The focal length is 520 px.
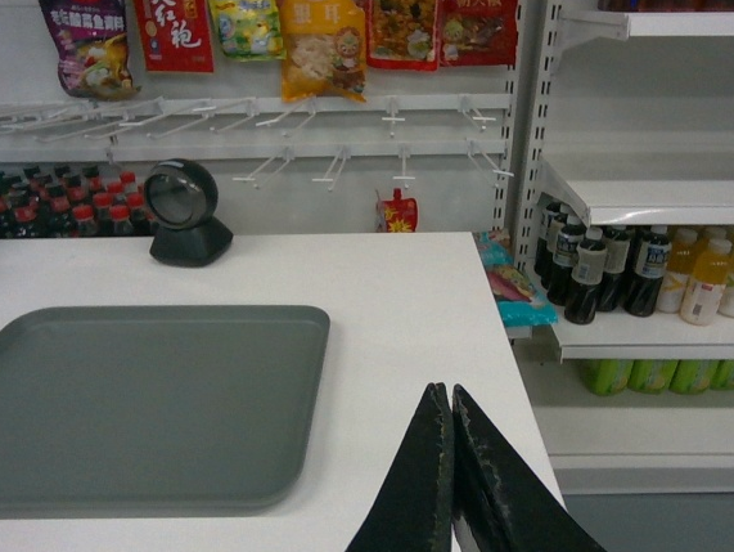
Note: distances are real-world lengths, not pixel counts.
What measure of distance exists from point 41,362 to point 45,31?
84.3 cm

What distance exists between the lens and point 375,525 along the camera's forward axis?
6.6 cm

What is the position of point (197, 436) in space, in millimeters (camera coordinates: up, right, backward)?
(-133, -141, -432)

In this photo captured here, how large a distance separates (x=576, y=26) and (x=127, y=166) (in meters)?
0.989

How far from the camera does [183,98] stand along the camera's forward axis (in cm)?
110.8

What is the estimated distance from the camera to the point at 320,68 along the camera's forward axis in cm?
102.9

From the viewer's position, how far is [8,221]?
1.028 m

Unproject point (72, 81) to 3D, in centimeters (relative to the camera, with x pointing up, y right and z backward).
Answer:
(39.0, -58.8, -106.1)

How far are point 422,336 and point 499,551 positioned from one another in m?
0.484

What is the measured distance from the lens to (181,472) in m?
0.402

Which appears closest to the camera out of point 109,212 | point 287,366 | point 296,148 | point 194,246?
point 287,366

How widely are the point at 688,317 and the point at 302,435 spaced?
0.961 m

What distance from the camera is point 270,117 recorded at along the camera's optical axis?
112.4 centimetres

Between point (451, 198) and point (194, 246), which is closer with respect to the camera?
point (194, 246)

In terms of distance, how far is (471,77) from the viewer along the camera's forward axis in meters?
1.078

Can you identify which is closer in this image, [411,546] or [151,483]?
[411,546]

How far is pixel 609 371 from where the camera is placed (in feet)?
3.891

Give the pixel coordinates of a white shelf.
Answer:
(669, 197)
